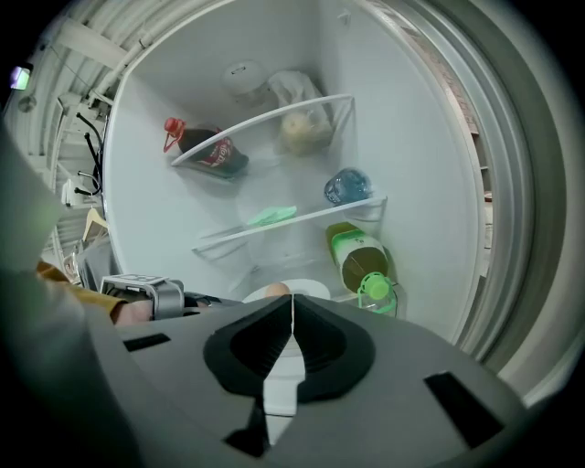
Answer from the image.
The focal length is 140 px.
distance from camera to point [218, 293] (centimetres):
31.5
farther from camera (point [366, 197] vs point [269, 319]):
point [366, 197]
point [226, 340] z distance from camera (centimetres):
4.6
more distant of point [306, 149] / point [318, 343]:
point [306, 149]
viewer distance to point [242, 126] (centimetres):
21.1
